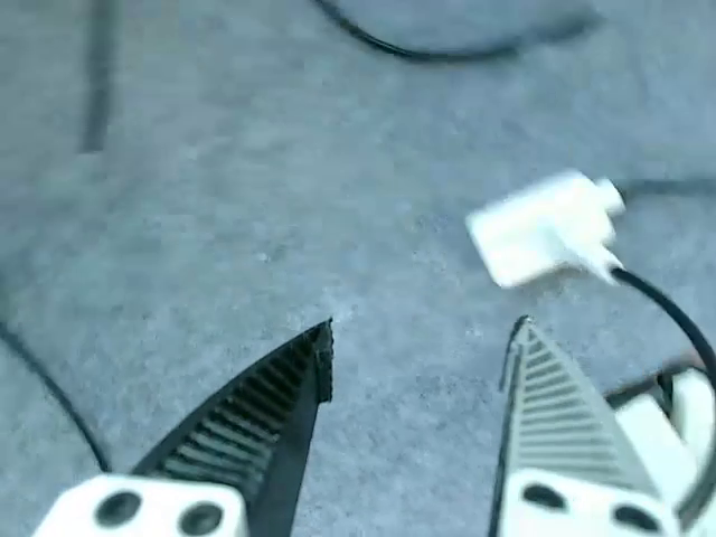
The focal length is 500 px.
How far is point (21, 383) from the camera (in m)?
0.294
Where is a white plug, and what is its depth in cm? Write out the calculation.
Position in the image: (575, 228)
Edges: (543, 180), (547, 272)
Apparent span = sqrt((547 - 543)**2 + (272 - 180)**2) = 92 px
True span ~ 4.2 cm
Distance from the camera = focal length * true span / apparent span = 500 * 4.2 / 92 = 22.8 cm
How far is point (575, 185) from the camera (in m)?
0.218
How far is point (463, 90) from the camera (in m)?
0.216
